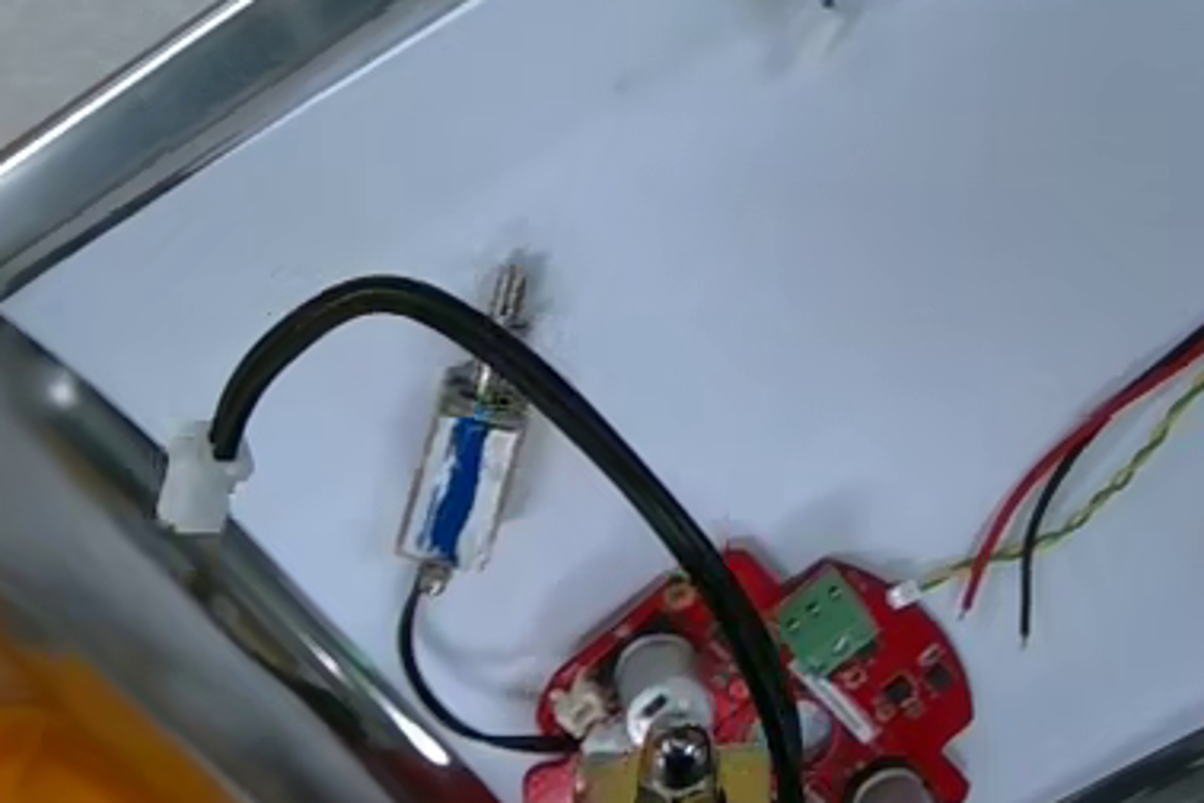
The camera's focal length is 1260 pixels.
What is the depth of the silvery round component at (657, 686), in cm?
23.9
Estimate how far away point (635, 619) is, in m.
0.233
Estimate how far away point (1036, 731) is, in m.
0.264
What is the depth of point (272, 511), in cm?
22.2
